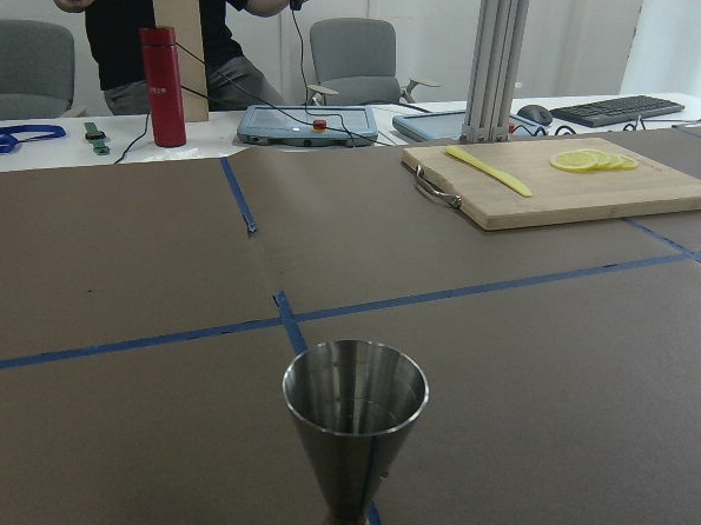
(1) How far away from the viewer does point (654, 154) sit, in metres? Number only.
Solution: 0.831
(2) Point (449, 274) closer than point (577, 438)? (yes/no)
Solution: no
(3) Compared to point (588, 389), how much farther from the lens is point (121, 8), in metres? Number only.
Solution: 1.106
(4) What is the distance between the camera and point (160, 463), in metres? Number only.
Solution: 0.293
